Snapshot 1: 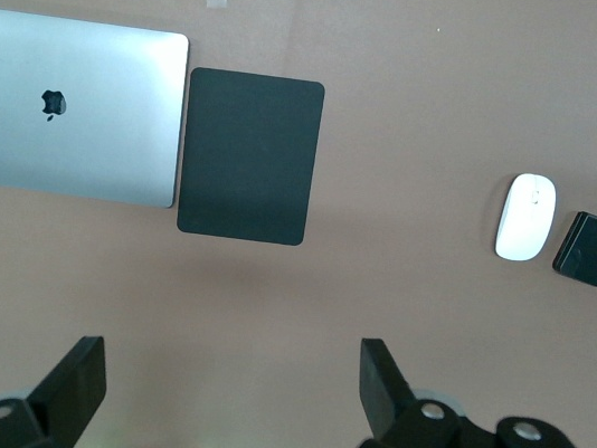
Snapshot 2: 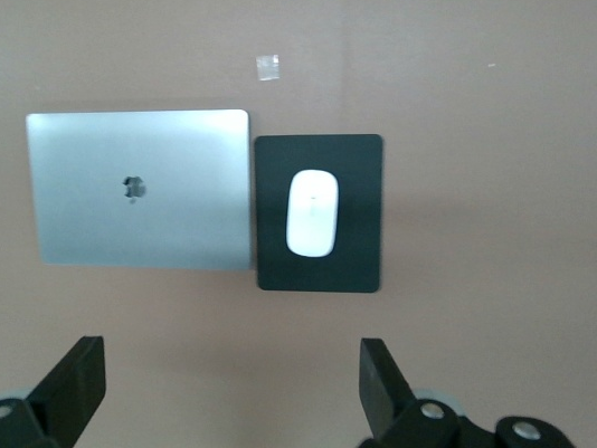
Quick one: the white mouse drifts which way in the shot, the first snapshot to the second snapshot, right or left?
left

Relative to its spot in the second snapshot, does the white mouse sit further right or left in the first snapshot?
right

